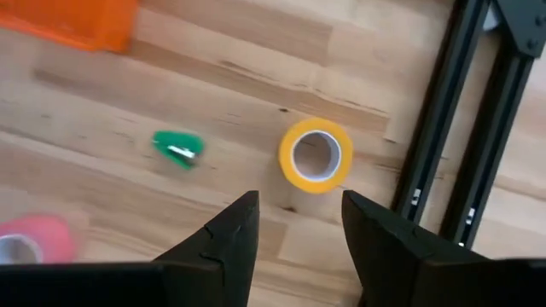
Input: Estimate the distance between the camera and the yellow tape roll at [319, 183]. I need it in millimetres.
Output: 232
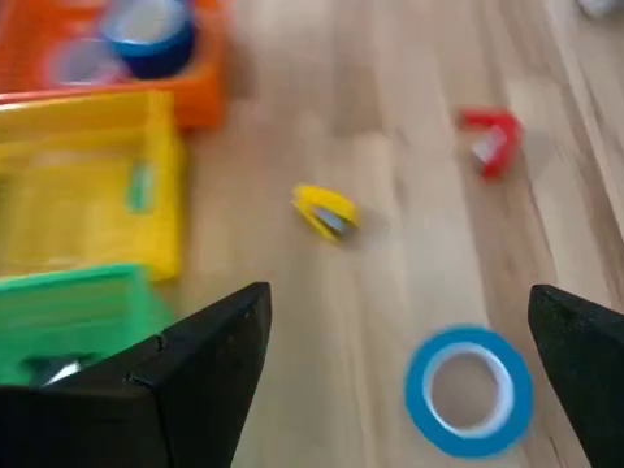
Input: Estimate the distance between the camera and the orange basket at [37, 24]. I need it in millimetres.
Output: 307
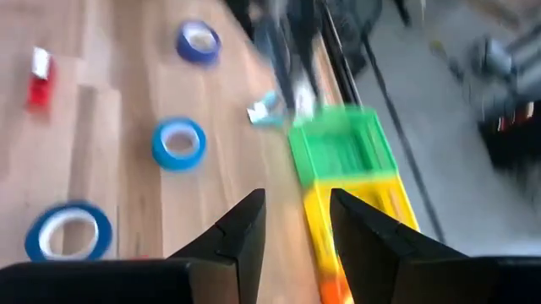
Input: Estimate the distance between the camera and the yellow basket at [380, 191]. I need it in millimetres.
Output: 423
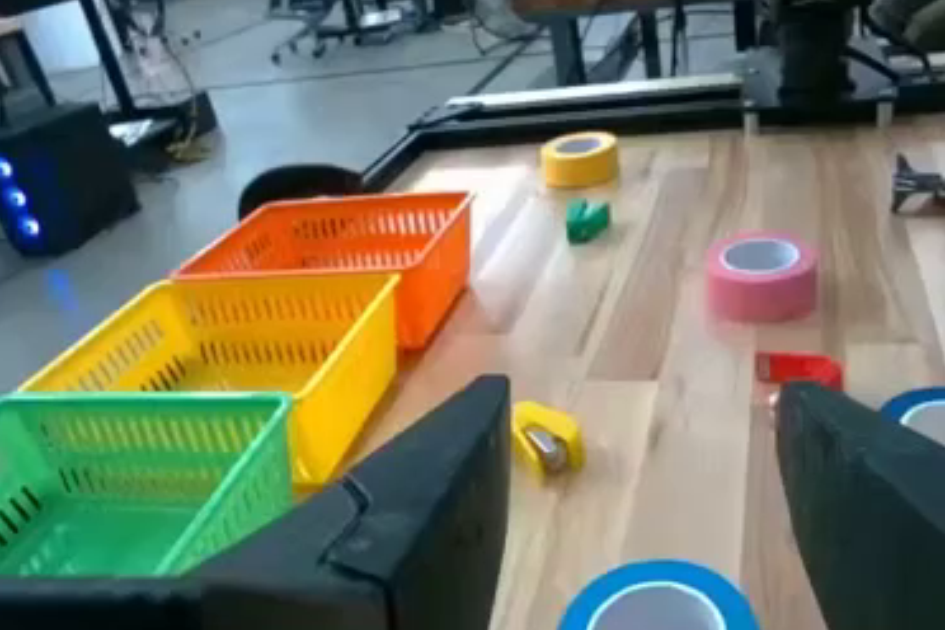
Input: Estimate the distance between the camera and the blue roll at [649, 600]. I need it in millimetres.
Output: 263
